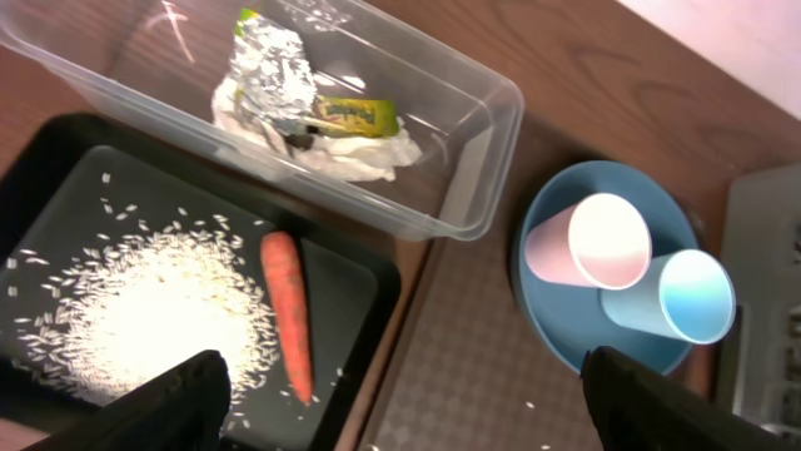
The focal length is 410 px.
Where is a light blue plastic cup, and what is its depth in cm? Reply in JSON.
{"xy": [677, 305], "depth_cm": 36.5}
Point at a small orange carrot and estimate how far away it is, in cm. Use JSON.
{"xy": [279, 251], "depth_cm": 30.6}
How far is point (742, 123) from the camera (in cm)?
51.9
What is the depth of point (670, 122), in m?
0.483
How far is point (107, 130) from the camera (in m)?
0.301
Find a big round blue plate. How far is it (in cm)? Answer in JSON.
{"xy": [577, 330], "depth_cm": 39.1}
